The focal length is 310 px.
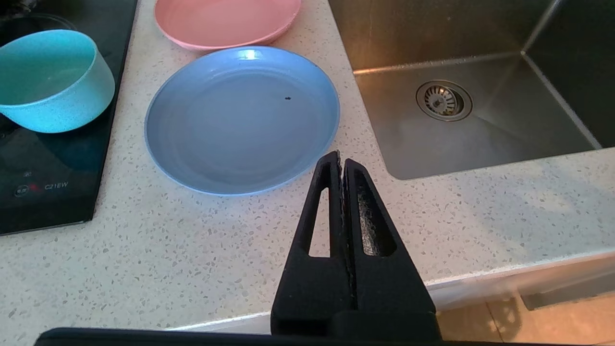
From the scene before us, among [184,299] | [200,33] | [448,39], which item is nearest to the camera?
[184,299]

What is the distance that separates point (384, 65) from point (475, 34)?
7.89 inches

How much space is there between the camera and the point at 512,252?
0.274 metres

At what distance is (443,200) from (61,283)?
0.351 m

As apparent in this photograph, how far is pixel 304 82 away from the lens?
361 millimetres

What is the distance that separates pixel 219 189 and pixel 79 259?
140mm

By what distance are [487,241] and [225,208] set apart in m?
0.244

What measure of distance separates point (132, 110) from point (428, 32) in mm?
578

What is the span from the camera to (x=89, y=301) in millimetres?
263

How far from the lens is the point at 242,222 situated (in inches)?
11.76

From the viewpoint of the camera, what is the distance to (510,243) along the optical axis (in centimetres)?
27.8

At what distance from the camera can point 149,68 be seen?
1.297ft

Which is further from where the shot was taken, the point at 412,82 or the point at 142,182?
the point at 412,82

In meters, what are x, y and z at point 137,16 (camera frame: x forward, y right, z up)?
(0.452, -0.250, 0.234)

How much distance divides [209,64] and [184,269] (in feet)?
0.774

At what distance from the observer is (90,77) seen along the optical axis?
0.310 metres

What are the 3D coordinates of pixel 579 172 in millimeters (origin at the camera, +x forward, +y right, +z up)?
(309, 267, 5)

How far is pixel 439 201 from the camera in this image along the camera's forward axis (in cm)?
29.8

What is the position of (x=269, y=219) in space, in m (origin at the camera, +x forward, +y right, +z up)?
(0.300, -0.038, -0.040)

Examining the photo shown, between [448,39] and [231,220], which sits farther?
[448,39]

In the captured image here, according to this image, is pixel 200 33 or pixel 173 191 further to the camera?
pixel 200 33

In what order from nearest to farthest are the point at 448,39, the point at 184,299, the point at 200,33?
the point at 184,299 < the point at 200,33 < the point at 448,39

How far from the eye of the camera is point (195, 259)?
0.281 meters
